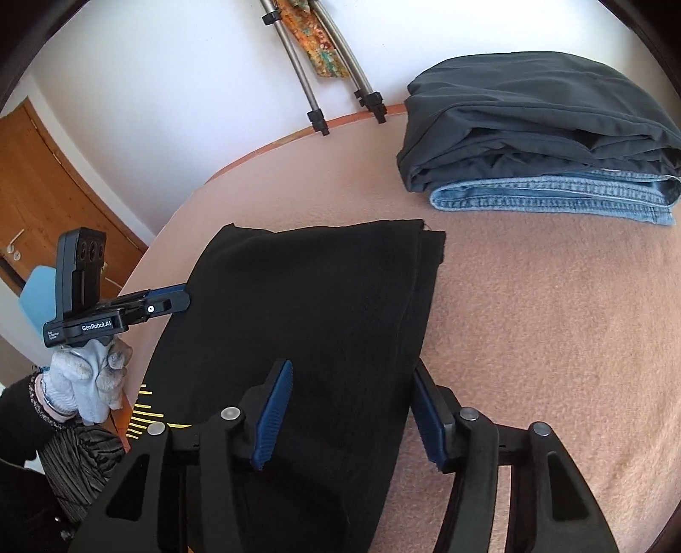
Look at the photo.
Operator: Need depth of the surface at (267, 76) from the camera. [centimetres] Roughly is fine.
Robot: 40 cm
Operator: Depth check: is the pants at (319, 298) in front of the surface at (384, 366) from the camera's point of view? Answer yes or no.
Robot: No
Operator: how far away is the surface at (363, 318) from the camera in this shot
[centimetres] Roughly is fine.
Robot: 14 cm
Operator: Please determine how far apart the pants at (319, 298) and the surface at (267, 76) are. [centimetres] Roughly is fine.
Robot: 55 cm
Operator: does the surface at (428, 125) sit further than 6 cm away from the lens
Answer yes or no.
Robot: Yes
